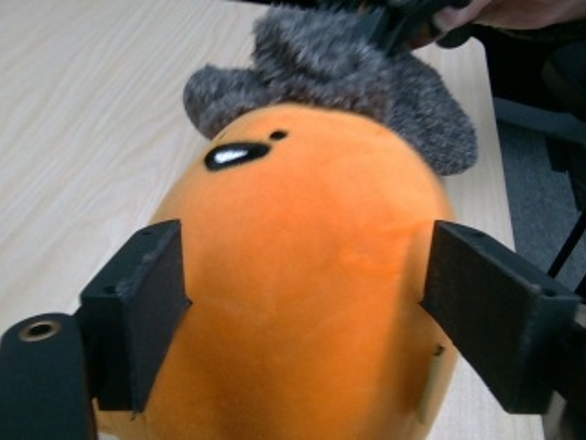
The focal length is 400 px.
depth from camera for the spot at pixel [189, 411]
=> I'd say 11.1 cm.
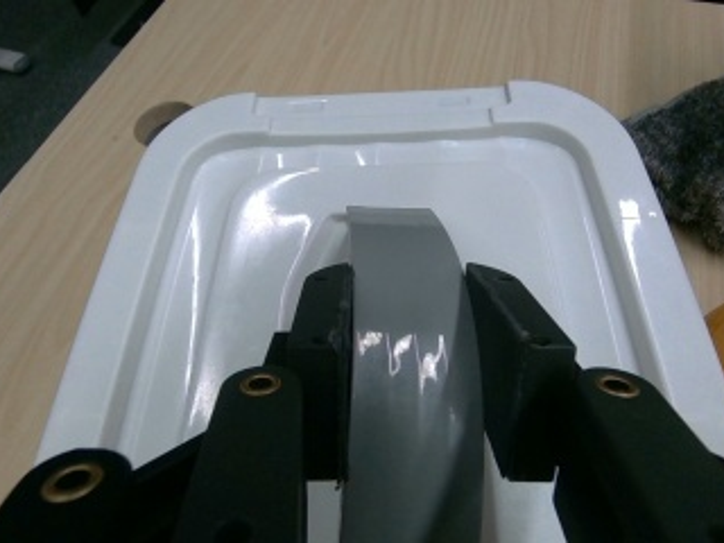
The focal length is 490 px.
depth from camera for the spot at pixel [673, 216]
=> I'd say 29.4 cm.
